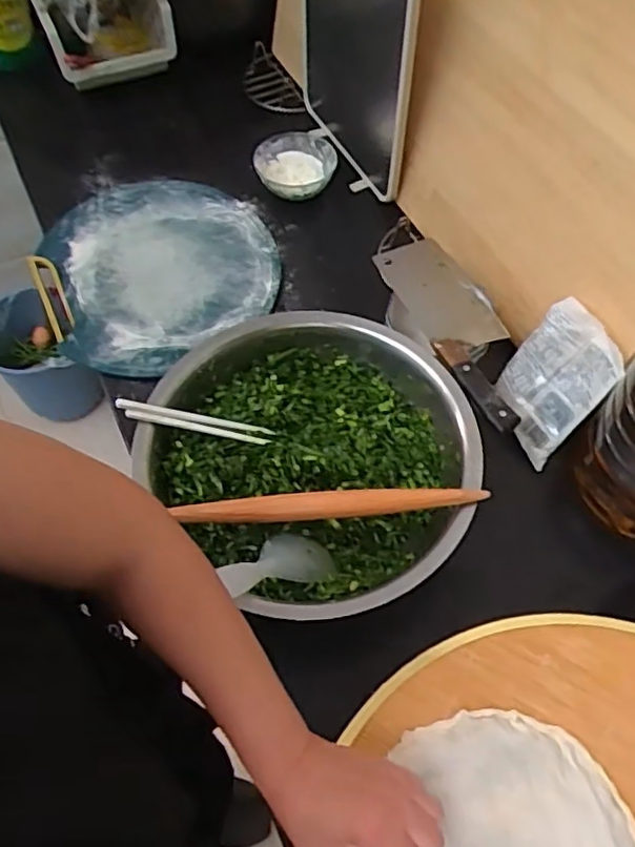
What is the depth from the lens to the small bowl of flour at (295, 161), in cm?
99.5
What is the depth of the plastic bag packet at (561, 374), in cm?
74.1
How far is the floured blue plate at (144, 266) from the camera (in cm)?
91.3
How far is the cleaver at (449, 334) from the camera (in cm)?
76.1
